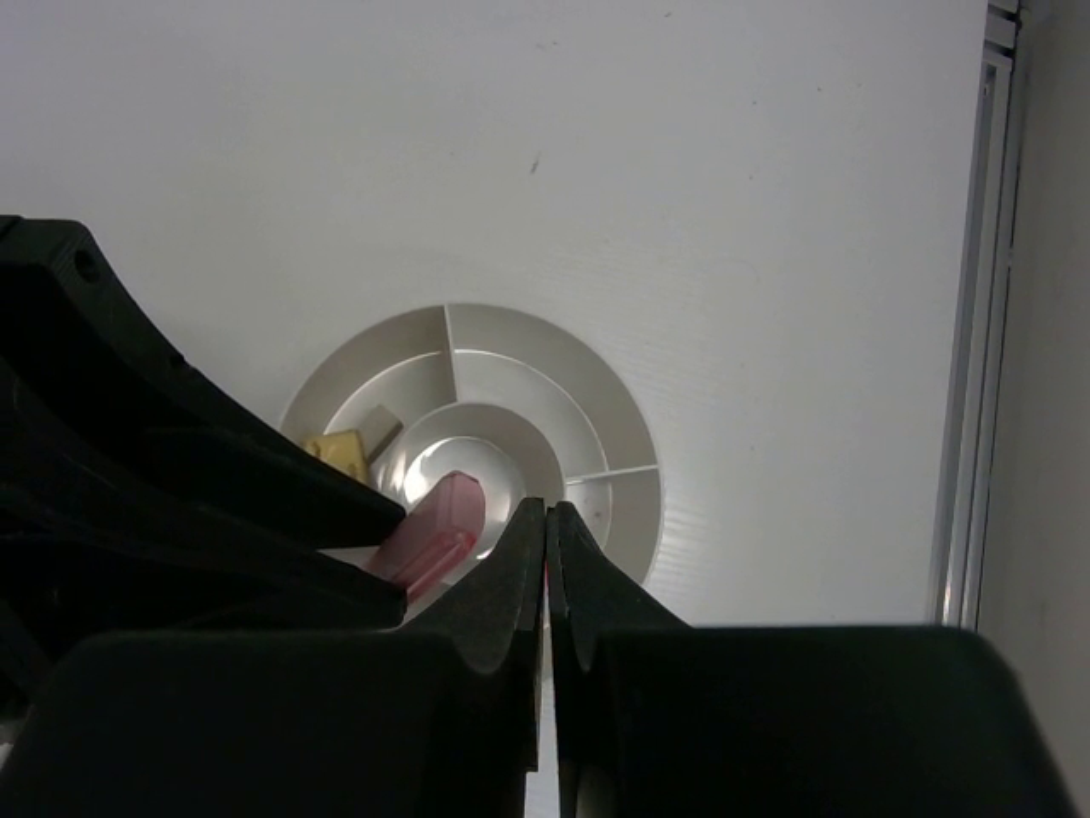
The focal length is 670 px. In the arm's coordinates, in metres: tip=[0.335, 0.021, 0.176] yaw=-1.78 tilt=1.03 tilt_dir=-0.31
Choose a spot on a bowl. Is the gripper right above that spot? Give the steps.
Bowl: pixel (564, 367)
Where the gripper would land: (487, 525)
Offset right in the picture ~ 0.024 m
Offset up in the picture ~ 0.061 m
Picture right, in the arm's axes = (cos(yaw), sin(yaw)) = (cos(-1.78), sin(-1.78)) = (-0.208, -0.978)
Picture up, in the arm's axes = (-sin(yaw), cos(yaw)) = (0.978, -0.208)
Move = offset right * picture right + offset up * picture up = 0.024 * (-0.208, -0.978) + 0.061 * (0.978, -0.208) = (0.055, -0.036) m
New position = tip + move = (0.335, 0.021) + (0.055, -0.036) = (0.390, -0.015) m
Distance to move = sqrt(0.055**2 + (-0.036)**2) = 0.066 m
Lined up (within 0.02 m)? 0.066 >= 0.02, so no
